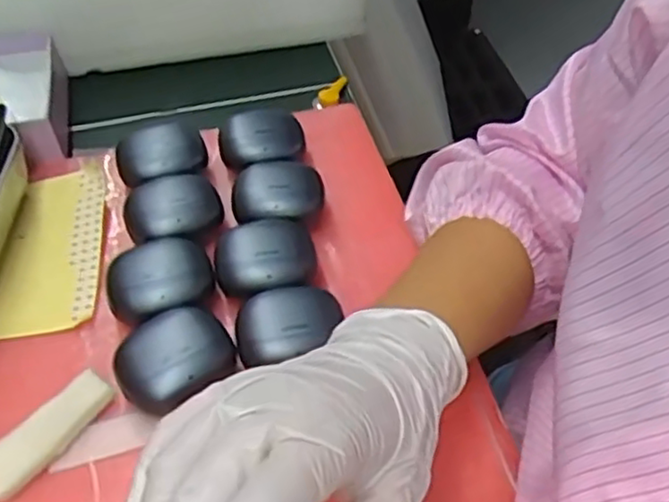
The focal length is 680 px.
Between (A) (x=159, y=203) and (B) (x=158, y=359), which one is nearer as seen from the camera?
(B) (x=158, y=359)

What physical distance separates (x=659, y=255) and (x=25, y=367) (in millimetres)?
320

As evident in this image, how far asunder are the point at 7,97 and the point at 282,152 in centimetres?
21.5

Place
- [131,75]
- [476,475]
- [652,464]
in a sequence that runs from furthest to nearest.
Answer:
[131,75]
[476,475]
[652,464]

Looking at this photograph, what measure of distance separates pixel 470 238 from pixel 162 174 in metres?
0.204

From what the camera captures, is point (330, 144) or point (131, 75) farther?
point (131, 75)

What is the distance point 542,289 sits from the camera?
352 mm

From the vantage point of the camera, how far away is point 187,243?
1.283ft

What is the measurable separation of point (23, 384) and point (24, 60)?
0.279 meters

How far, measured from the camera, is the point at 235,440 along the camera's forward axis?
8.51 inches

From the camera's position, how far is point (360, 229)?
17.29 inches

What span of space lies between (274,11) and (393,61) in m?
1.048

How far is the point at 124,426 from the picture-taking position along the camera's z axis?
34.6 centimetres

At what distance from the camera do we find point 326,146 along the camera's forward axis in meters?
0.488

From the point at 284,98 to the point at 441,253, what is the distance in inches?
9.78

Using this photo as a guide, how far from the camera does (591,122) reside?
1.041 feet

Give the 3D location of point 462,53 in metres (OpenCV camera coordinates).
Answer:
(0.310, -0.478, 1.620)

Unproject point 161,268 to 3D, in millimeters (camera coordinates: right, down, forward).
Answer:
(-94, 9, 376)

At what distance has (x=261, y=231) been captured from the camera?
1.287 ft

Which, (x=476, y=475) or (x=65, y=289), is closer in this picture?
(x=476, y=475)

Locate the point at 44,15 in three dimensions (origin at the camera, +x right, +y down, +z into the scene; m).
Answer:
(-0.212, -0.172, 0.507)

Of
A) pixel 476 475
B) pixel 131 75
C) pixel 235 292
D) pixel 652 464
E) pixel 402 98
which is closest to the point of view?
pixel 652 464

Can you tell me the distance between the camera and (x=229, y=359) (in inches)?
13.72
